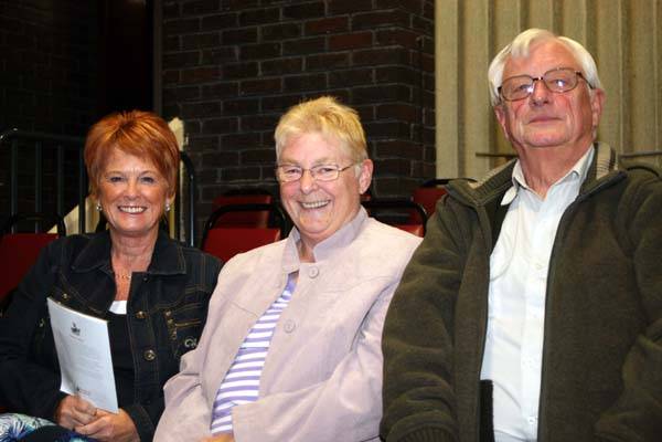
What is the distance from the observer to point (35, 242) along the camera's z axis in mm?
3945

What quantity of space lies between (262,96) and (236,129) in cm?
28

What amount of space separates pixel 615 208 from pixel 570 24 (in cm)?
386

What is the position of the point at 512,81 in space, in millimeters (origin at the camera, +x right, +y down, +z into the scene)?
(442, -340, 2232)

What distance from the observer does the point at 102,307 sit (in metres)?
2.57

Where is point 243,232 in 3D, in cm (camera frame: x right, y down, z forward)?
(-33, 4, 341)

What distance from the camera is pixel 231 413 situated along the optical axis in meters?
2.23

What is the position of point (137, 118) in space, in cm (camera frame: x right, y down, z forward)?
(-57, -30, 270)

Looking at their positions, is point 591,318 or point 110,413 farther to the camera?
point 110,413

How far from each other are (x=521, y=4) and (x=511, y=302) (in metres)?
3.84

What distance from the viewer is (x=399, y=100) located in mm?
5203

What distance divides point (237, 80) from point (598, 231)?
13.5ft

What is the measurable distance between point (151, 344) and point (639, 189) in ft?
4.39

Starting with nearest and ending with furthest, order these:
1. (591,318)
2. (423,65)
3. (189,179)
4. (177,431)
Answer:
(591,318) < (177,431) < (189,179) < (423,65)

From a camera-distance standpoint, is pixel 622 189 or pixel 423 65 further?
pixel 423 65

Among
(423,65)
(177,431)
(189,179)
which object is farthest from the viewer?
(423,65)

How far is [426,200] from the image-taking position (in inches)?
174

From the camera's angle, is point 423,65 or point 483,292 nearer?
point 483,292

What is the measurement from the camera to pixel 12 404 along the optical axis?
8.48 ft

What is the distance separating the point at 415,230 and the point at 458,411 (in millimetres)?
1014

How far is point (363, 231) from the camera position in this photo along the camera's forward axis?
238 centimetres

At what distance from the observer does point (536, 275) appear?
206 cm

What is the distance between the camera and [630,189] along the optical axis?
1.99 m
